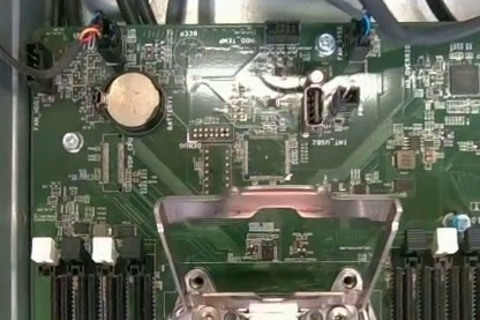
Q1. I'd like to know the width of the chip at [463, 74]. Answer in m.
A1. 0.011 meters

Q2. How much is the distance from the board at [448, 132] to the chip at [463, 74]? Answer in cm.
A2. 2.2 centimeters

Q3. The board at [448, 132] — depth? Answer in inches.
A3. 6.6 inches

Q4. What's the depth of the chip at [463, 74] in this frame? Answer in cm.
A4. 16.9 centimeters

